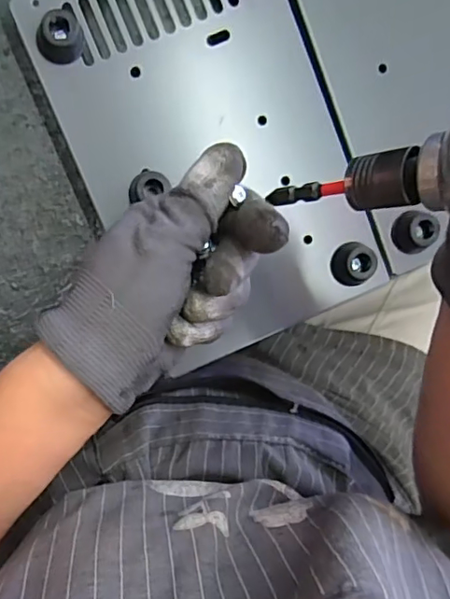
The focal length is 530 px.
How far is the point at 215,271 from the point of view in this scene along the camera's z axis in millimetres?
237

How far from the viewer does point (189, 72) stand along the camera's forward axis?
326 millimetres

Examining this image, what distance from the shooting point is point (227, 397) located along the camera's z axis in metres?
0.386

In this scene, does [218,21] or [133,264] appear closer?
[133,264]

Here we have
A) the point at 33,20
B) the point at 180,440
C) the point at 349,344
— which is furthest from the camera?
the point at 349,344

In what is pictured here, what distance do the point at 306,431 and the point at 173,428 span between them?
0.307ft

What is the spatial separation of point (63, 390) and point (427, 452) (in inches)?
7.81

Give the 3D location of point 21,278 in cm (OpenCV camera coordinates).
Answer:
(-12.4, -1.2, 31.1)

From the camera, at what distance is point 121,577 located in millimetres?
210

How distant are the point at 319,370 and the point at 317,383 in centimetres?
1.2

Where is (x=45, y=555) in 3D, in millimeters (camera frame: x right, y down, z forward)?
(-83, 119, 224)

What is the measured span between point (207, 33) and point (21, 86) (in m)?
0.112

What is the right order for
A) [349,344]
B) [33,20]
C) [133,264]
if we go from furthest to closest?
1. [349,344]
2. [33,20]
3. [133,264]

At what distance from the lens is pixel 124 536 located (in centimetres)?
23.3

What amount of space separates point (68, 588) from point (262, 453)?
6.78 inches

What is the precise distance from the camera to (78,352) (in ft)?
0.729

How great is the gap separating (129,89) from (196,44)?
47 millimetres

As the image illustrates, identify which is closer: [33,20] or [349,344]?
[33,20]

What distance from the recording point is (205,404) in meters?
0.373

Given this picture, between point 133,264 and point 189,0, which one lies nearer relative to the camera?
point 133,264

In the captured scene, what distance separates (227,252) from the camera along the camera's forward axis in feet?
0.797

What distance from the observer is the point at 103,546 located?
0.224 meters

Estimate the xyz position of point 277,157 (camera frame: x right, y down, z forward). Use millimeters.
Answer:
(29, -81, 333)
